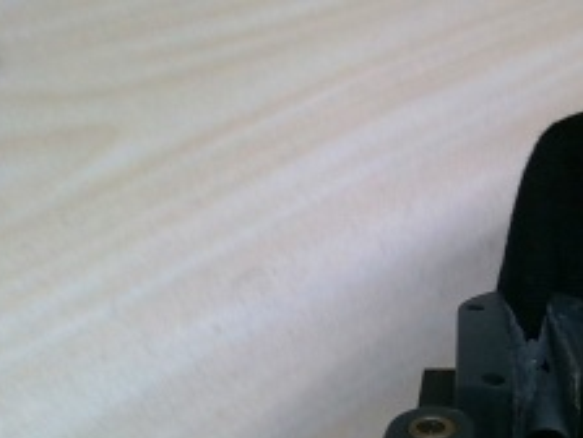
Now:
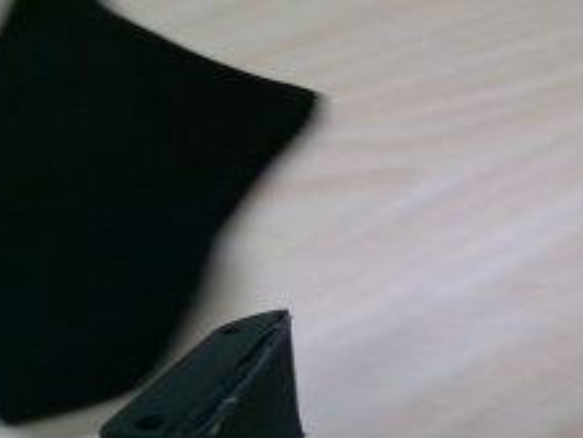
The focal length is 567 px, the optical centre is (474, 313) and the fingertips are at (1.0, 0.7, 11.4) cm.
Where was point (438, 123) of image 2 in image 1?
[152, 64]
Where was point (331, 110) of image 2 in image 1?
out of view
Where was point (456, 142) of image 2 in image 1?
[176, 87]
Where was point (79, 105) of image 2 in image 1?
out of view
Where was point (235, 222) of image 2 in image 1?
out of view
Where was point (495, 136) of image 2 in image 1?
[230, 79]
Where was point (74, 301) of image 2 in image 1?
out of view
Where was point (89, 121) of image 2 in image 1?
out of view
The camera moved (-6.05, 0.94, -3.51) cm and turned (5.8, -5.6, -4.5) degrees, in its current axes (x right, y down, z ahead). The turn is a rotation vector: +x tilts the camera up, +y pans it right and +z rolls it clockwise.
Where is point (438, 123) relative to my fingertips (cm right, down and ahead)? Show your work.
Same point in image 1: (152, 64)
Lens distortion: small
With the camera's turn undone = (152, 64) rotated by (-5.8, 5.6, 4.5) degrees = (249, 119)
Parallax in x = 249 - 438 = -189 px
Pixels from centre = 249 - 474 = -225 px
Depth = (focal length * move right - pixels from centre * move ahead) / parallax = (567 * (-6.05) - (-225) * (-3.51)) / (-189) = (-3430.35 - 789.75) / (-189) = -4220.1 / (-189) = 22.3 cm
Right of the camera = (x - centre x) * depth / focal length = (438 - 474) * 22.3 / 567 = -1.4 cm
Down from the camera = (y - centre y) * depth / focal length = (123 - 313) * 22.3 / 567 = -7.5 cm
From the fingertips = (right, down, depth) - fingertips = (-1.4, -7.5, 22.3) - (1.0, 0.7, 11.4) = (-2.4, -8.2, 10.9) cm
Would closing now pinch that exact spot? no
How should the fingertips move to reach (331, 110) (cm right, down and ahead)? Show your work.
Same point in image 1: out of view, so can't triangulate
Depth by eye ≈ 21.7 cm
Right of the camera = (x - centre x) * depth / focal length = (331 - 474) * 21.7 / 567 = -5.5 cm
Down from the camera = (y - centre y) * depth / focal length = (110 - 313) * 21.7 / 567 = -7.8 cm
From the fingertips = (right, down, depth) - fingertips = (-5.5, -7.8, 21.7) - (1.0, 0.7, 11.4) = (-6.5, -8.5, 10.3) cm
Would closing now pinch that exact spot? no
